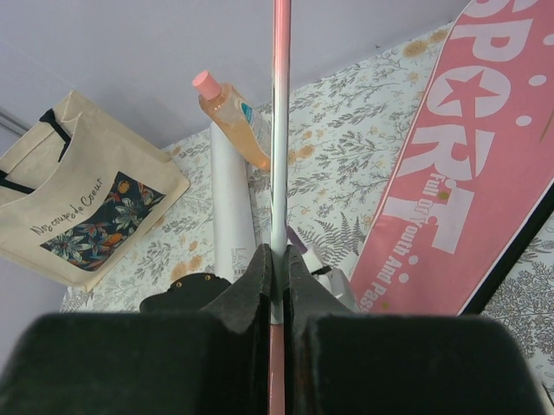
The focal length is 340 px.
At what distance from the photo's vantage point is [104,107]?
77.8 cm

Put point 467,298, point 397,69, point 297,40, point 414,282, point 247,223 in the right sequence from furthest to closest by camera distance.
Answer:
point 297,40, point 397,69, point 247,223, point 414,282, point 467,298

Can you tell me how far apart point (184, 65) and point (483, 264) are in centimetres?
62.5

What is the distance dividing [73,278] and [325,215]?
564mm

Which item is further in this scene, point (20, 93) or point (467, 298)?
point (20, 93)

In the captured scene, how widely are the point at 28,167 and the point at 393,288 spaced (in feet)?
2.41

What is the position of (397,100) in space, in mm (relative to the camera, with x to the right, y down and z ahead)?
(191, -180, 549)

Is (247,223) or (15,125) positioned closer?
(247,223)

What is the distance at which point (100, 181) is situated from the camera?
59.9 cm

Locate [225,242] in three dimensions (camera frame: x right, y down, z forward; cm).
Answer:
(-8.2, 4.7, 51.0)

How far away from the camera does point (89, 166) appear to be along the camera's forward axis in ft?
1.89

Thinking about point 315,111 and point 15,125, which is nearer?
point 315,111

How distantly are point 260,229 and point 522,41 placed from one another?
18.20 inches

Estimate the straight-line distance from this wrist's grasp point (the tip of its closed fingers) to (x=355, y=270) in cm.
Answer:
30.1

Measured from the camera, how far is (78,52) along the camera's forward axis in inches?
25.76

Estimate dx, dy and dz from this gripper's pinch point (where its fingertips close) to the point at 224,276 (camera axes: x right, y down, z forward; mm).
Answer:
(-77, 72, 328)

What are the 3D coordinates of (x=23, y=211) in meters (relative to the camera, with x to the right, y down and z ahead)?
(-0.434, 0.000, 0.567)

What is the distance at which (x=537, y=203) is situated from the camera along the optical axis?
1.180 ft

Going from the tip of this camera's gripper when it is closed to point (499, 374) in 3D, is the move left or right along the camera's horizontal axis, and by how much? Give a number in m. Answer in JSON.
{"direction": "right", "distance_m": 0.022}

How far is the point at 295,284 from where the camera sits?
0.323ft

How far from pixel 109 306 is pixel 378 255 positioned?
55.8 centimetres

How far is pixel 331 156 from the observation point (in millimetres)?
566

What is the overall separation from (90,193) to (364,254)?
47.5cm

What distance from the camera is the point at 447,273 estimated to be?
1.220 feet

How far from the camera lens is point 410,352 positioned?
0.03 m

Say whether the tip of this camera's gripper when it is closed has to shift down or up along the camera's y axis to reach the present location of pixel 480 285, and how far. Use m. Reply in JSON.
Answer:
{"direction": "down", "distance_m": 0.059}

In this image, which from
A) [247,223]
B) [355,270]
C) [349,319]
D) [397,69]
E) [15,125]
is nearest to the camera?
[349,319]
